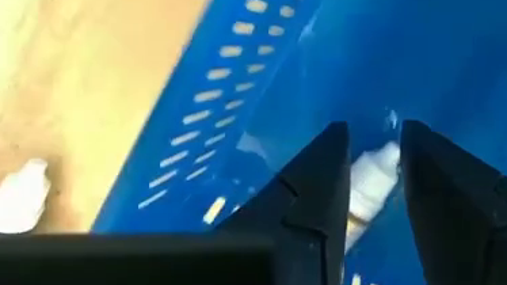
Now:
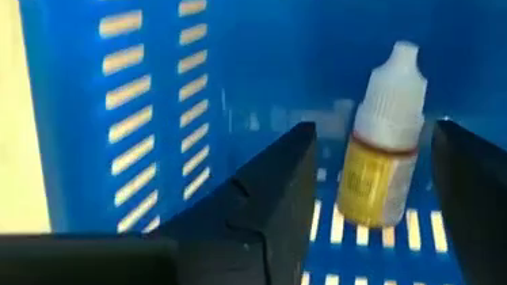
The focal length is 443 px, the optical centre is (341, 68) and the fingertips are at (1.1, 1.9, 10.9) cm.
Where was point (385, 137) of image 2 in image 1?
[357, 208]
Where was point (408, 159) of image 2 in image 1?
[365, 226]
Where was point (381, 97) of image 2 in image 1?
[365, 176]
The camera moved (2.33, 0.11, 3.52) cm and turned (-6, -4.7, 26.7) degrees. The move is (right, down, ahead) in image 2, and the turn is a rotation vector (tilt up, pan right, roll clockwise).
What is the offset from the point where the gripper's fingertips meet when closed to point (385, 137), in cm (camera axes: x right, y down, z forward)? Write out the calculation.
In image 1: (357, 208)
Lens distortion: small
With the camera's turn undone = (357, 208) rotated by (6, 4.7, -26.7) degrees = (442, 131)
Shift in x = 442 − 385 = 57 px
Pixels from centre = 442 − 341 = 101 px
Depth = (focal length × move right − pixels from centre × move ahead) / shift = (443 × 2.33 − 101 × 3.52) / 57 = (1032.19 − 355.52) / 57 = 676.67 / 57 = 11.9 cm
Right of the camera = (x − centre x) × depth / focal length = (385 − 341) × 11.9 / 443 = 1.2 cm
Down from the camera = (y − centre y) × depth / focal length = (137 − 68) × 11.9 / 443 = 1.9 cm
Offset = (right, down, depth) − fingertips = (1.2, 1.9, 11.9) − (1.1, 1.9, 10.9) = (0.1, 0.0, 1.0) cm
Between the fingers? maybe
